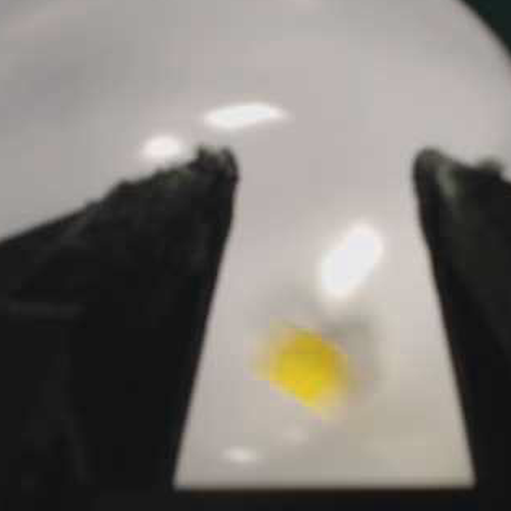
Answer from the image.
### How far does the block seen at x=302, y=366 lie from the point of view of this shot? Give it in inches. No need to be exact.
It's 11 in away.

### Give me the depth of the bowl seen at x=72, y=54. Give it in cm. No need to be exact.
It's roughly 25 cm from the lens.

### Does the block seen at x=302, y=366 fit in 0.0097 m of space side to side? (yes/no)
No

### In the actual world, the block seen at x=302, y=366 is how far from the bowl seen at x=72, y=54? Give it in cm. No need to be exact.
The distance is about 10 cm.

